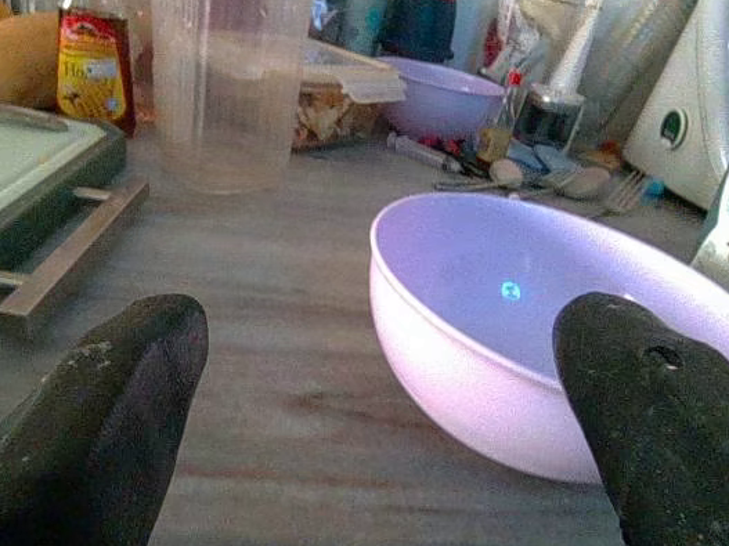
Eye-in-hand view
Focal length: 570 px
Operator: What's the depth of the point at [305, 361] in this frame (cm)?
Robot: 20.7 centimeters, roughly.
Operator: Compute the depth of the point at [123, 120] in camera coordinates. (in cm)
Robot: Approximately 37.8 centimeters.
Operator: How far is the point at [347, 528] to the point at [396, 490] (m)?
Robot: About 0.021 meters apart.
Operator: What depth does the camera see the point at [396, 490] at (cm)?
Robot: I'd say 16.2 centimeters.
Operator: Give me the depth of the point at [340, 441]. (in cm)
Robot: Around 17.4 centimeters.
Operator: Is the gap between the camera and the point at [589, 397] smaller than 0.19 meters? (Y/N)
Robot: Y
